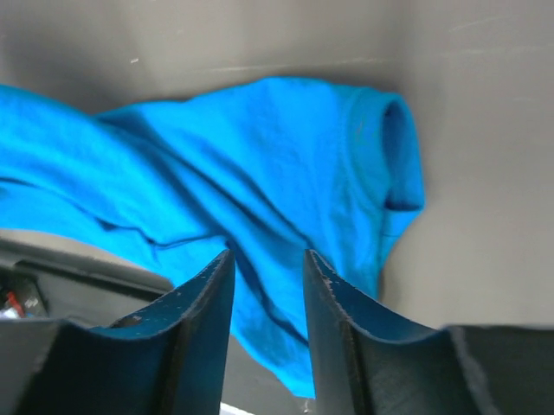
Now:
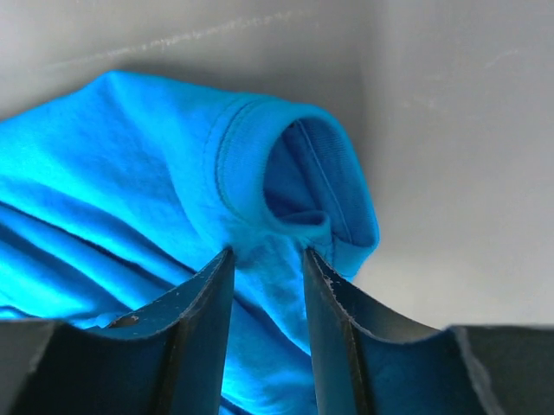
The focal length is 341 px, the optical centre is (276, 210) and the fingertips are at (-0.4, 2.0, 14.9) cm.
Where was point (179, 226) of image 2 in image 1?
[288, 181]
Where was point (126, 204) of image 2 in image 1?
[256, 161]
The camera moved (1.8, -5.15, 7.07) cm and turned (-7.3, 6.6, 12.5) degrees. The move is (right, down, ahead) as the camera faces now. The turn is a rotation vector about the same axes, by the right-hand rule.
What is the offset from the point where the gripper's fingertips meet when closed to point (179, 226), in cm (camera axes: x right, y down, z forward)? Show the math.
Match in image 1: (288, 181)
Lens distortion: small
Corrected for the turn = (288, 181) rotated by (7.3, -6.6, -12.5) degrees = (237, 139)
Shift in y = 139 − 226 = -87 px
Pixels from centre = 139 − 210 = -71 px
Depth = (focal length × move down − pixels from centre × move ahead) ÷ shift = (341 × (-5.15) − (-71) × 7.07) ÷ (-87) = (-1756.15 − (-501.97)) ÷ (-87) = -1254.18 ÷ (-87) = 14.4 cm
Right of the camera = (x − centre x) × depth ÷ focal length = (179 − 276) × 14.4 ÷ 341 = -4.1 cm
Down from the camera = (y − centre y) × depth ÷ focal length = (226 − 210) × 14.4 ÷ 341 = 0.7 cm
From the fingertips = (right, down, depth) − fingertips = (-4.1, 0.7, 14.4) − (-0.4, 2.0, 14.9) = (-3.7, -1.3, -0.5) cm
Would closing now pinch that exact spot? maybe
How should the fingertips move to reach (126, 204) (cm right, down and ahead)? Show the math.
Match in image 1: (256, 161)
Lens distortion: small
Corrected for the turn = (256, 161) rotated by (7.3, -6.6, -12.5) degrees = (200, 125)
Shift in y = 125 − 204 = -79 px
Pixels from centre = 125 − 210 = -85 px
Depth = (focal length × move down − pixels from centre × move ahead) ÷ shift = (341 × (-5.15) − (-85) × 7.07) ÷ (-79) = (-1756.15 − (-600.95)) ÷ (-79) = -1155.2 ÷ (-79) = 14.6 cm
Right of the camera = (x − centre x) × depth ÷ focal length = (126 − 276) × 14.6 ÷ 341 = -6.4 cm
Down from the camera = (y − centre y) × depth ÷ focal length = (204 − 210) × 14.6 ÷ 341 = -0.3 cm
From the fingertips = (right, down, depth) − fingertips = (-6.4, -0.3, 14.6) − (-0.4, 2.0, 14.9) = (-6.0, -2.3, -0.3) cm
Would closing now pinch that exact spot? no
